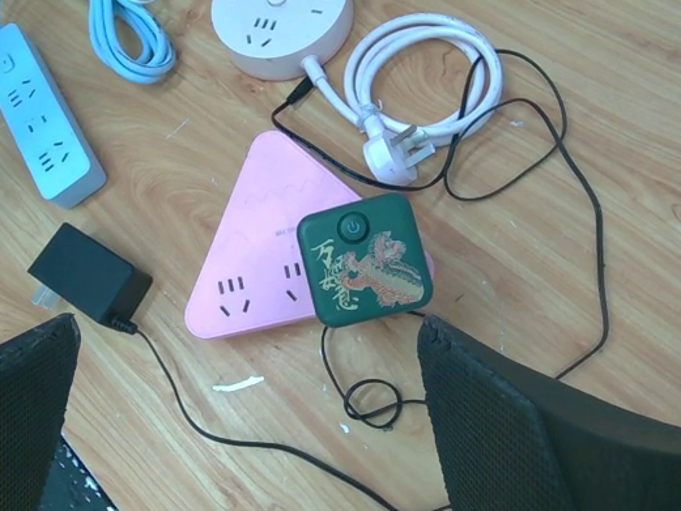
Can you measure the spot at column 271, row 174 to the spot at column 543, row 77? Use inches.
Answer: 7.4 inches
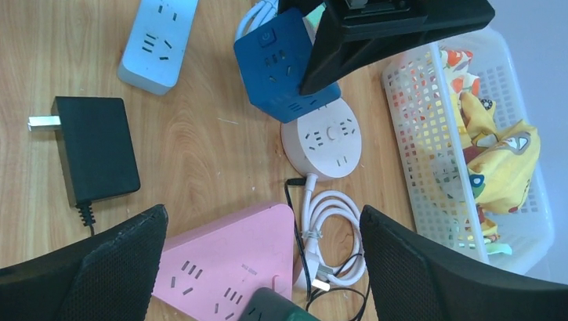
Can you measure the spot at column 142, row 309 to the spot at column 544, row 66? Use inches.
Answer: 27.2 inches
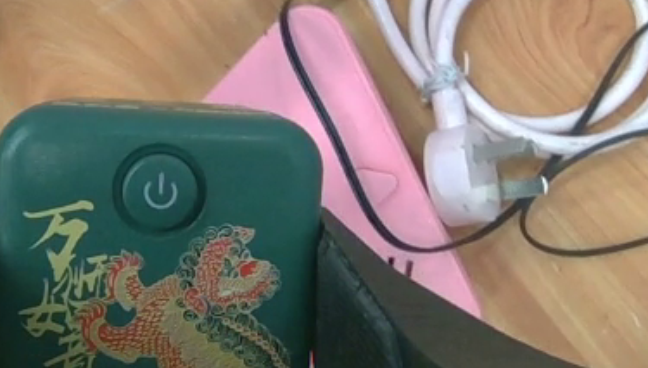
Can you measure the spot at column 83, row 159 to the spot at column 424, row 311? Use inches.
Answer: 2.3 inches
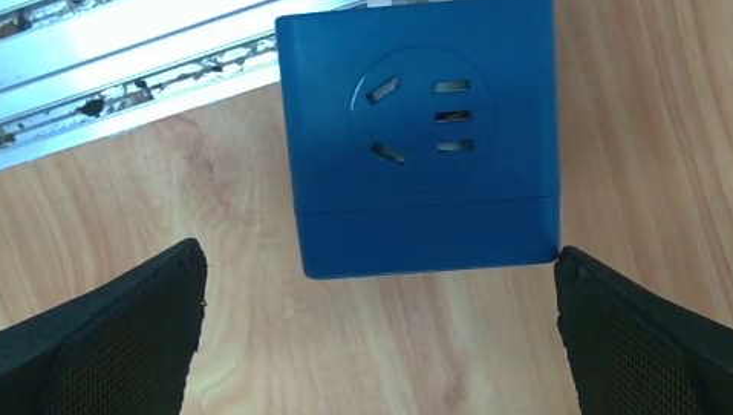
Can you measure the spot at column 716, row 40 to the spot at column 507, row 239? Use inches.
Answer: 4.1 inches
